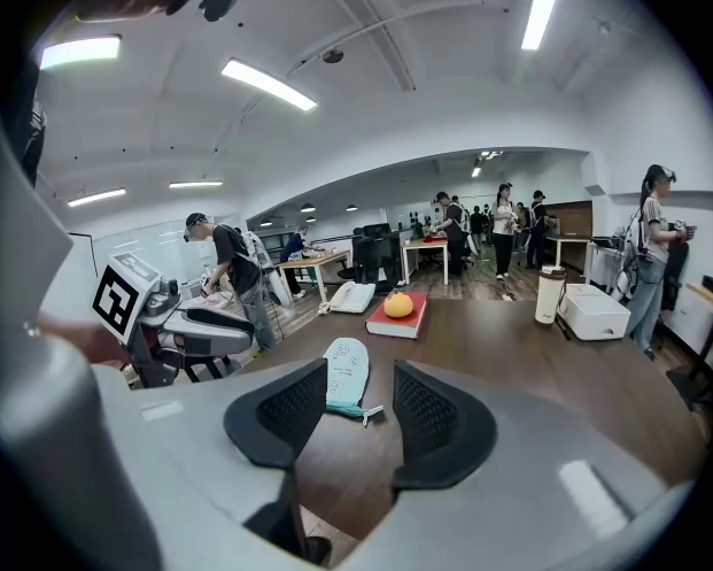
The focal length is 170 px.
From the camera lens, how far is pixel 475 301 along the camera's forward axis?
2.162 feet

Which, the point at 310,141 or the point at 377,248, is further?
the point at 310,141

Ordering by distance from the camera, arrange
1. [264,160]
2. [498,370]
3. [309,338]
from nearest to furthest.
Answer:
[498,370]
[309,338]
[264,160]

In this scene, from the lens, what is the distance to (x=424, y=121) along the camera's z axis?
1947mm

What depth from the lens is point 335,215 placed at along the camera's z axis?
5.434m

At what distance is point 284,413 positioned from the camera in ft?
0.208

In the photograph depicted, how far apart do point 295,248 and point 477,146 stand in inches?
139.05

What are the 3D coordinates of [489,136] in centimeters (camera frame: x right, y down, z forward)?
(193.8, -215.4, 161.3)

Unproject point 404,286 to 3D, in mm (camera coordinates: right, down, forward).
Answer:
(872, 23, 3064)

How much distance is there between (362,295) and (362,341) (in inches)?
11.87

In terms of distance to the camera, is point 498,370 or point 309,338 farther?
point 309,338

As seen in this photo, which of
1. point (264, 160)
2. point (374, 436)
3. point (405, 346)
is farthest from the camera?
point (264, 160)

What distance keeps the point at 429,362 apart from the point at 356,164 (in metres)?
3.296

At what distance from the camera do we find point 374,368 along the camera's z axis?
42.9 centimetres

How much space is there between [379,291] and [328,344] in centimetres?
158.3

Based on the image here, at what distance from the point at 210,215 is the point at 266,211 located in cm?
150.8

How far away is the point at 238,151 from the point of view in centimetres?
282.1

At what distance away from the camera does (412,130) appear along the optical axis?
6.844ft

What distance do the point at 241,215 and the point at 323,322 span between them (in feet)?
17.031

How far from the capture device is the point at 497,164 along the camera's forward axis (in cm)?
382.8

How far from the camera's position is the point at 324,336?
61.9cm

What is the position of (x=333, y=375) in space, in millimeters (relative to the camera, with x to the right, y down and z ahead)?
(-54, 209, 379)
